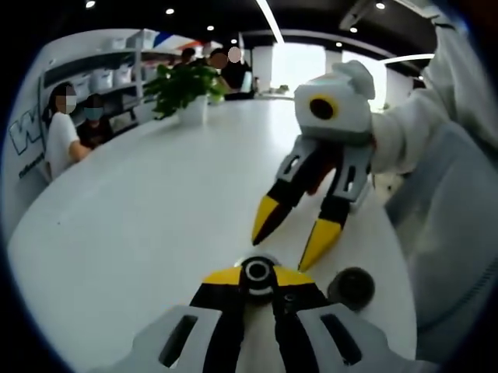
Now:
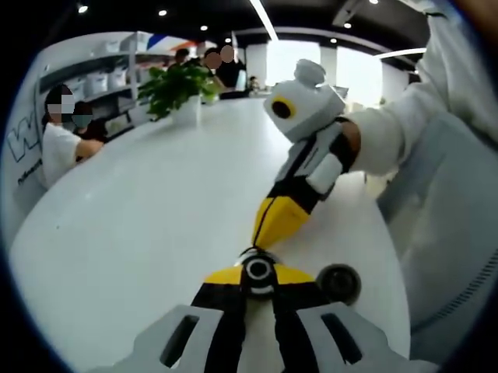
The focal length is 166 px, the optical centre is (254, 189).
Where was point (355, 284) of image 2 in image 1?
[369, 289]
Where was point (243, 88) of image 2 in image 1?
[248, 90]
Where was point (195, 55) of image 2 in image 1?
[201, 55]
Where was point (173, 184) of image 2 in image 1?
[180, 184]
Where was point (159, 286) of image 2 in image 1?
[168, 290]
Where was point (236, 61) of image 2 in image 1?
[243, 63]
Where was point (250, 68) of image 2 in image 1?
[256, 70]
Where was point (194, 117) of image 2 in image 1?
[200, 117]
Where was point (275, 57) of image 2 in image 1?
[280, 60]
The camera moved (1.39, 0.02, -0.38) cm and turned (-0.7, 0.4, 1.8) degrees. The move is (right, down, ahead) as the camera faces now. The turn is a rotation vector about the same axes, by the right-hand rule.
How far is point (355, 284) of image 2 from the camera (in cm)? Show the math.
Same point in image 1: (369, 289)
Lens distortion: too large to triangulate
Depth by eye ~ 9.8 cm
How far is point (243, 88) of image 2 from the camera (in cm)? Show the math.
Same point in image 1: (248, 90)
Lens distortion: too large to triangulate
Depth by eye ~ 170.2 cm
